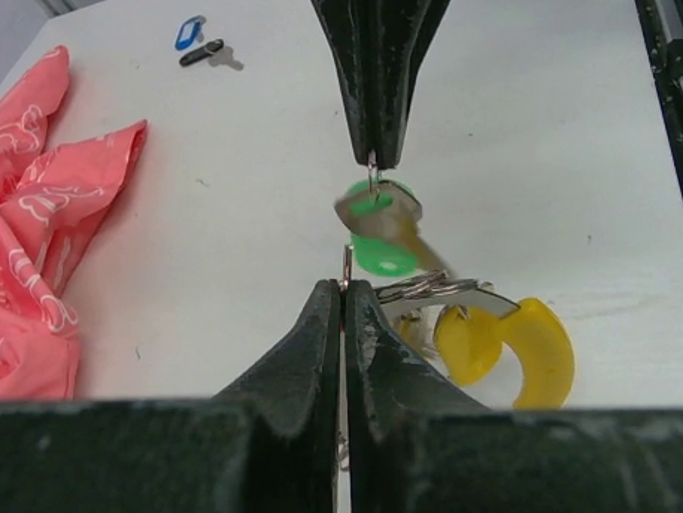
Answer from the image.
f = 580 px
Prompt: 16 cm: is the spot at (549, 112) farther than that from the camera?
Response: Yes.

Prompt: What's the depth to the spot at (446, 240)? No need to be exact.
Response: Looks like 32 cm.

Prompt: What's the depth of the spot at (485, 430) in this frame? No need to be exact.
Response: Its depth is about 3 cm.

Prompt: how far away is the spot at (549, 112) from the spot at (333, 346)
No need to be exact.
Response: Straight line: 29 cm.

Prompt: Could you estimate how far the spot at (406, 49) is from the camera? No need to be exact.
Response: That's 13 cm.

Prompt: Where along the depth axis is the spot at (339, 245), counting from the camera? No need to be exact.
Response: The camera is 35 cm from the spot at (339, 245).

